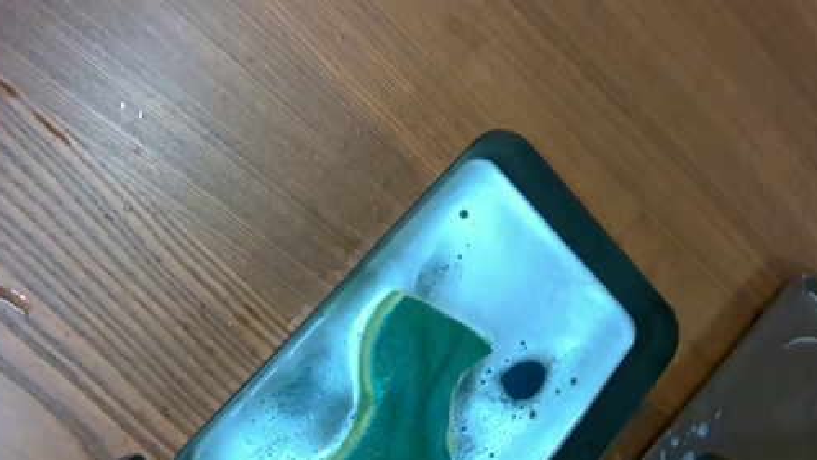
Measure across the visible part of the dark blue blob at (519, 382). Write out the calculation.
Real span ≈ 2.8 cm
Opposite edges: (508, 392), (541, 365)
Span in the image = √((541 - 508)² + (392 - 365)²) = 43 px
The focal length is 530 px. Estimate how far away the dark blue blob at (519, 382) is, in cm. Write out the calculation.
Depth = focal length × real span / span in the image = 530 × 2.8 / 43 = 34.5 cm
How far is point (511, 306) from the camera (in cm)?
34.0
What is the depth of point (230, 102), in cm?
29.8
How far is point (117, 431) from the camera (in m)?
0.276
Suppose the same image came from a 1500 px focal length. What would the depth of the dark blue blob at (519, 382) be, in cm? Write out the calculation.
Depth = focal length × real span / span in the image = 1500 × 2.8 / 43 = 97.7 cm
